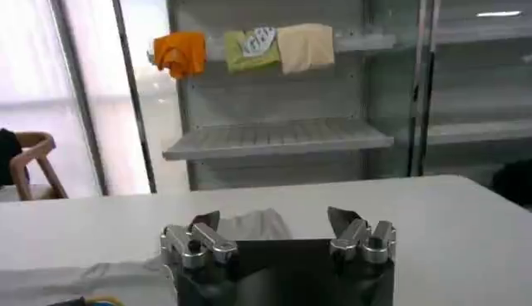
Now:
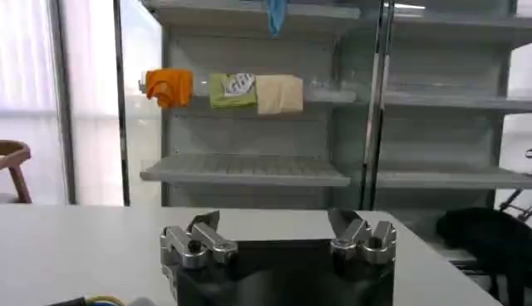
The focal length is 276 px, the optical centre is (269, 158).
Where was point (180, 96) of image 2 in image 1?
[194, 62]
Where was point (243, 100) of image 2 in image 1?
[264, 59]
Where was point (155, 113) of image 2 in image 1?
[169, 87]
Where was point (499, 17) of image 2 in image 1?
out of view
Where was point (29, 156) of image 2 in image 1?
[54, 146]
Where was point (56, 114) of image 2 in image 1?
[73, 99]
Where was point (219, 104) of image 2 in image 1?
[237, 67]
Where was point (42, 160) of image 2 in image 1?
[68, 148]
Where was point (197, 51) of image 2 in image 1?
[206, 11]
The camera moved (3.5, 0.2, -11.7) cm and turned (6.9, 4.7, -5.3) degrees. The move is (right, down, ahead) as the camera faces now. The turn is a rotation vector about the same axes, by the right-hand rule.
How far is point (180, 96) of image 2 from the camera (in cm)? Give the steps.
In image 1: (194, 62)
Lens distortion: small
With the camera's turn undone = (194, 62) rotated by (-6.9, -4.7, 5.3) degrees = (180, 89)
Parallax in y = 89 - 96 = -7 px, too small to triangulate
Estimated depth ≈ 110.2 cm
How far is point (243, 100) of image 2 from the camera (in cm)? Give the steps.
In image 1: (264, 59)
Lens distortion: small
With the camera's turn undone = (264, 59) rotated by (-6.9, -4.7, 5.3) degrees = (249, 94)
Parallax in x = 249 - 243 = 6 px, too small to triangulate
Estimated depth ≈ 111.6 cm
